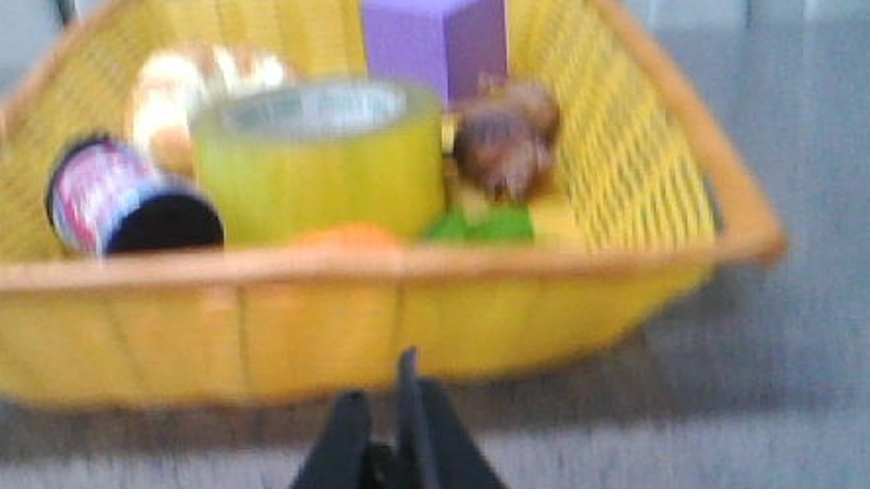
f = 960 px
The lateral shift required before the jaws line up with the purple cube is 2.6cm right.
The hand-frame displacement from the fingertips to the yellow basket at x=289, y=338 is 2.9cm left, 6.8cm down and 15.4cm forward.
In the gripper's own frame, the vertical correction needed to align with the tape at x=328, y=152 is 4.4cm down.
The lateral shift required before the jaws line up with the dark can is 10.0cm left.
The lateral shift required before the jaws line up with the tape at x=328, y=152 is 2.2cm left.
